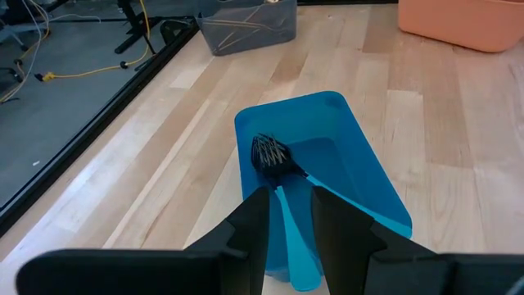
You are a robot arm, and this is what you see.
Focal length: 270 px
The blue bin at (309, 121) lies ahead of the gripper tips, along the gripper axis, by 227 millimetres.
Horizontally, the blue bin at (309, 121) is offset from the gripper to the right.
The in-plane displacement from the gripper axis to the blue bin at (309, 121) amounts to 46 millimetres right and 24 millimetres down.
